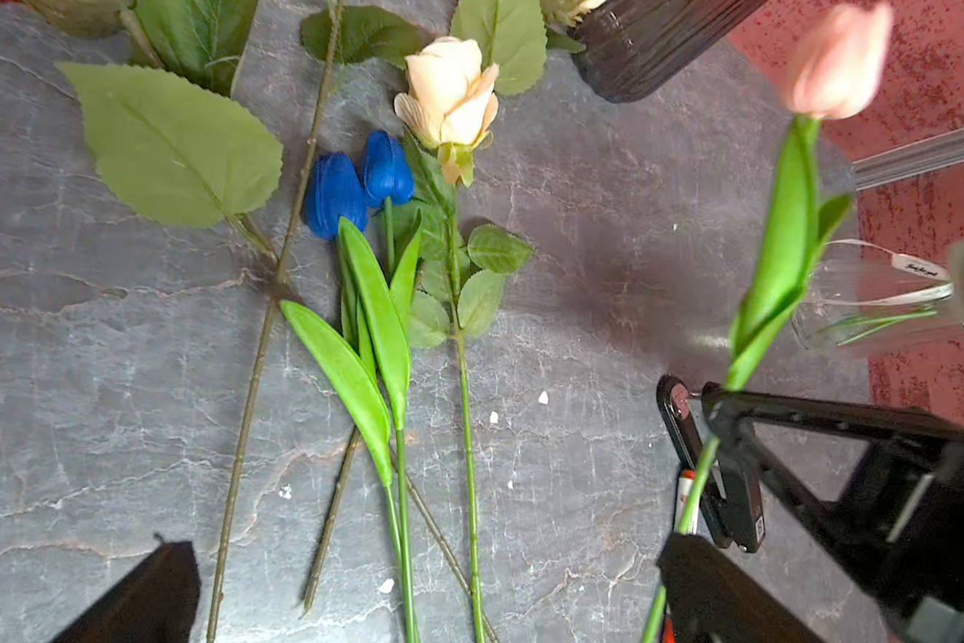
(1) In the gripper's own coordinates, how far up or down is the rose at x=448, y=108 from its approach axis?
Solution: up: 43mm
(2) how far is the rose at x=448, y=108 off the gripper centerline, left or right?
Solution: right: 11mm
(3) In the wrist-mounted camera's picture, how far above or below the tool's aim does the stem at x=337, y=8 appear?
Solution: up: 94mm
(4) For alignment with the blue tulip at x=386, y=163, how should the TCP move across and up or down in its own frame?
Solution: left: 26mm; up: 19mm
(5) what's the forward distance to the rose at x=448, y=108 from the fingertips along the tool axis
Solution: 248mm
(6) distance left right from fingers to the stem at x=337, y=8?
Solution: left: 58mm
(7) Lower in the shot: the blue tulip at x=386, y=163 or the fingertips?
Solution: the fingertips
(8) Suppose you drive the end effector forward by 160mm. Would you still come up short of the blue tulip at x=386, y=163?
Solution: yes
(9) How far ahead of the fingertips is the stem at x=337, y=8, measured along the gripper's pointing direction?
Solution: 285mm
